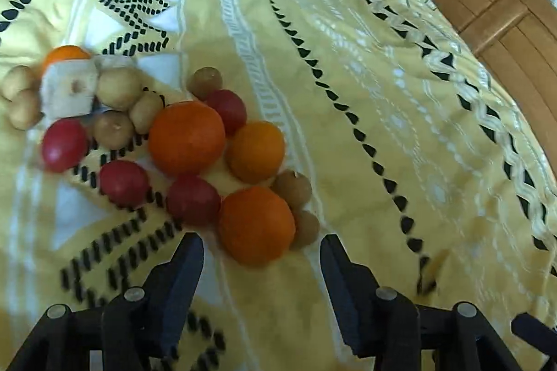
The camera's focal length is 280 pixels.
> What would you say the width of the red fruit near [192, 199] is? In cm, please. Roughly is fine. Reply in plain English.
The red fruit near [192, 199] has a width of 3 centimetres.
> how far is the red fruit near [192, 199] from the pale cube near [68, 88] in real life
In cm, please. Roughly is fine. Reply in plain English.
The actual distance between the pale cube near [68, 88] and the red fruit near [192, 199] is close to 9 centimetres.
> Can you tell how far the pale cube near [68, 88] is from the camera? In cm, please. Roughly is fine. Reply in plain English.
Relative to the camera, the pale cube near [68, 88] sits at a depth of 11 centimetres.
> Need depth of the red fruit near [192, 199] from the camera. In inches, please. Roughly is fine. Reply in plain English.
The red fruit near [192, 199] has a depth from the camera of 5 inches.
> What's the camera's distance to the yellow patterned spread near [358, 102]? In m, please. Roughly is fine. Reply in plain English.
The range from the camera to the yellow patterned spread near [358, 102] is 0.28 metres.
